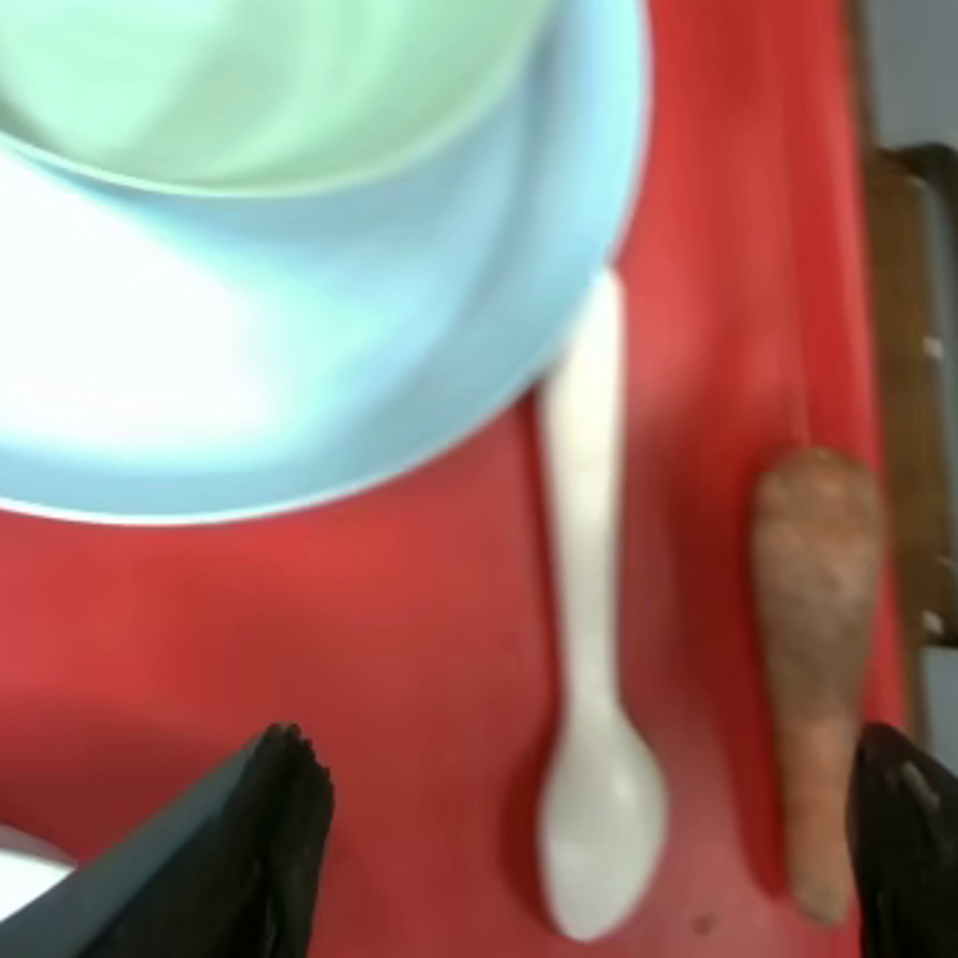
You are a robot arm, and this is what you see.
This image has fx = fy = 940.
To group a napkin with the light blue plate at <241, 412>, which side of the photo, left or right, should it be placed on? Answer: Left.
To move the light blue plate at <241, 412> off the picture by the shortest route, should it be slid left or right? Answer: Left.
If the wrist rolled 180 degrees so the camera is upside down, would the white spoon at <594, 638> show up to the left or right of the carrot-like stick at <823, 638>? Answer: Right.
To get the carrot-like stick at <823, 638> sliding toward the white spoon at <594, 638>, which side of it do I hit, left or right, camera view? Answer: Right.
